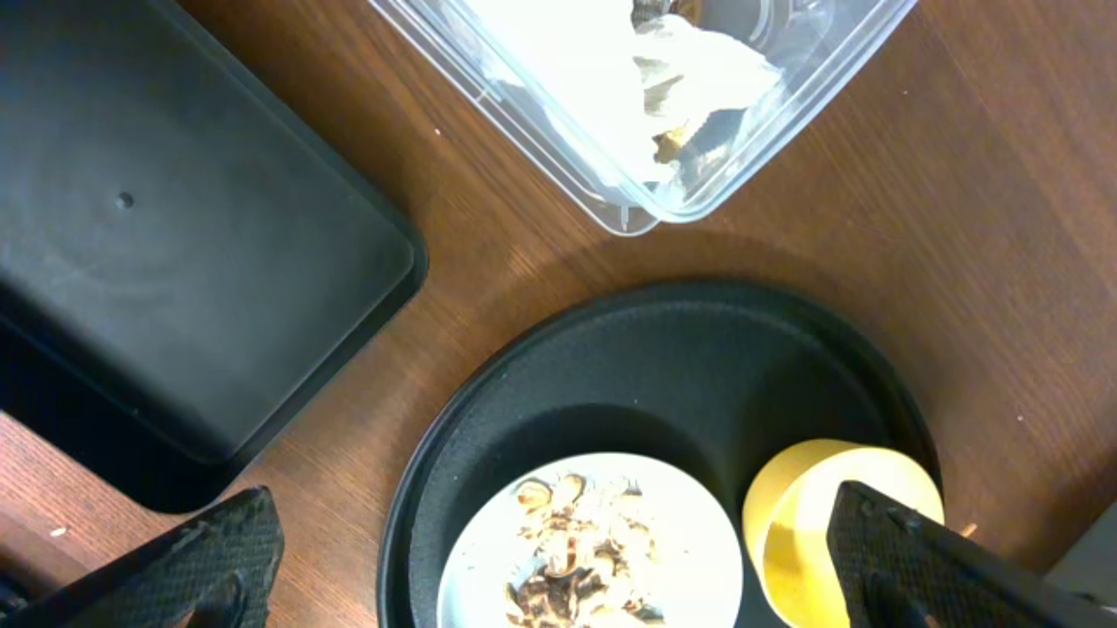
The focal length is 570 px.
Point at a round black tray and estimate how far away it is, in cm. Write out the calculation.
Pixel: (688, 374)
Endpoints: (395, 498), (884, 359)
Apparent size = √((884 - 395)² + (498 - 359)²) = 508 px
Actual size ≈ 30.6 cm
Depth = focal length · actual size / apparent size = 570 · 30.6 / 508 = 34.3 cm
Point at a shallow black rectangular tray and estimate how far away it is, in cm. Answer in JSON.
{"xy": [215, 262], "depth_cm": 29.2}
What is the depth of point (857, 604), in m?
0.087
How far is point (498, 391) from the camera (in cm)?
32.7
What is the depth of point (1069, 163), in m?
0.380
